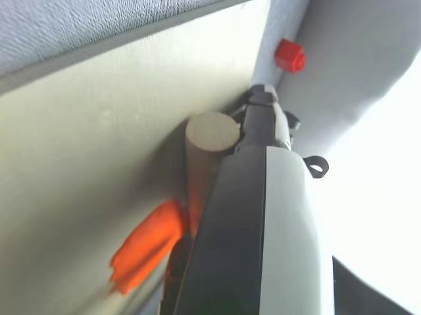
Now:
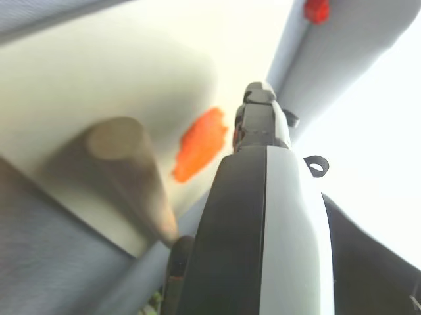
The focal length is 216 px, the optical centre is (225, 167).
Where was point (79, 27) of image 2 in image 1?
moved
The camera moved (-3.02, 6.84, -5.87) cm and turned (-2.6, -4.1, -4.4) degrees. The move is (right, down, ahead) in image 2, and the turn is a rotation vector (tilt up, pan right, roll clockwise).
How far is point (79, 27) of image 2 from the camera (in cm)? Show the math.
Same point in image 1: it moved, so can't triangulate
Estimated depth ≈ 7.3 cm
